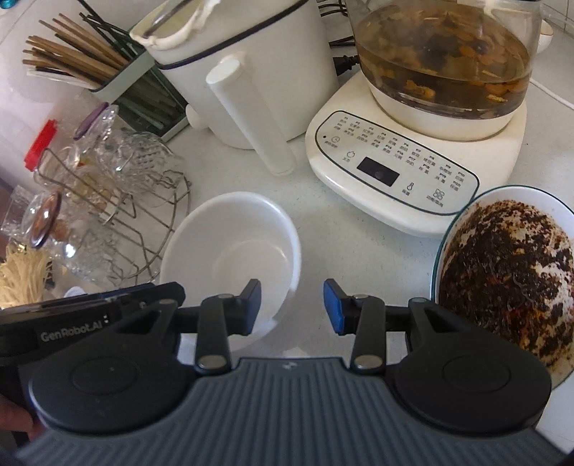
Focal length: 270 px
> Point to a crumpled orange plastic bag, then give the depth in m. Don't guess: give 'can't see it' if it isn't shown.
can't see it
> Please tell me the depth of pixel (488, 246) as seen from the camera. Roughly is fine.
0.14 meters
> For this image, determine the depth of the small empty white bowl. Roughly is fine. Don't guess: give 'can't see it' if it isn't shown.
0.22 meters
> Can you tell how far the white pot at (233, 72) is from the camera? Roughly is fine. Don't guess: give 'can't see it' if it isn't shown.
0.13 meters
